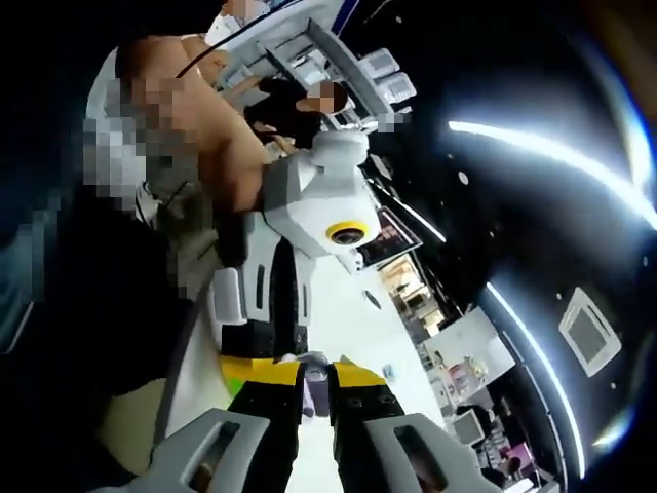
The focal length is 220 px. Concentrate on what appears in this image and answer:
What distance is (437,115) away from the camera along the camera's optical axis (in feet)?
7.183

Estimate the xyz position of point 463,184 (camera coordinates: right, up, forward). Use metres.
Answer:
(2.242, 1.187, 2.708)

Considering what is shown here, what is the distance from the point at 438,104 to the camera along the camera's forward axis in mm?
1995

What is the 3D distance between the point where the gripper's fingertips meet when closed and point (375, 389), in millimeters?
55

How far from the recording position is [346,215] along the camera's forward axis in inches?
4.95

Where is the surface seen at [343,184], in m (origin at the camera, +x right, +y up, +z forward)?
(0.013, 0.043, 0.119)

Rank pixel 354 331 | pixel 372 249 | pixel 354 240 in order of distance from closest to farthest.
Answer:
1. pixel 354 240
2. pixel 354 331
3. pixel 372 249

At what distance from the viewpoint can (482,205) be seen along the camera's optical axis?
8.262 feet

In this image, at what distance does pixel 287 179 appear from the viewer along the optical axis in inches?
4.81

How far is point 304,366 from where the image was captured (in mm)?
111

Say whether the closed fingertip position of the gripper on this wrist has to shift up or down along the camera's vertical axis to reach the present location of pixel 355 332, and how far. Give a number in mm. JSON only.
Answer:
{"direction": "down", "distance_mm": 83}

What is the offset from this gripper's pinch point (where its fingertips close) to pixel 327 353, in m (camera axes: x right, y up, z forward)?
(-0.002, -0.063, 0.128)

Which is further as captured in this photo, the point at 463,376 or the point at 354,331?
the point at 463,376

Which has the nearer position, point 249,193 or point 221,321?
point 221,321

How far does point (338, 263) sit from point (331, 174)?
0.493 meters

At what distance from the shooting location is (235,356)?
10.8 cm

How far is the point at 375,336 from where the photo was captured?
1.634ft

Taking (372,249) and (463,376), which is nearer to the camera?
(372,249)

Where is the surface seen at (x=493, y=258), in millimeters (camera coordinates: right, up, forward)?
(2998, 31, 2884)

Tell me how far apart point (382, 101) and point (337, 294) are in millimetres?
2104

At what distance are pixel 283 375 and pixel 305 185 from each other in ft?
0.332

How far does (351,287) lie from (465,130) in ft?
8.068

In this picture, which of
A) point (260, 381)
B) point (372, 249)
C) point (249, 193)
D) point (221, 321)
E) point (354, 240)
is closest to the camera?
point (260, 381)

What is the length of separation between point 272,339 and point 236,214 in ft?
0.266

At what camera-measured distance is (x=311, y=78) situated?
1.545m

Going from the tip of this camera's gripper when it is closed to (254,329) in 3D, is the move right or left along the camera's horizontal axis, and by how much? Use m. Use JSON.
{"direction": "left", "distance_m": 0.048}

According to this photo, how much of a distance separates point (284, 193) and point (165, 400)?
0.138 meters
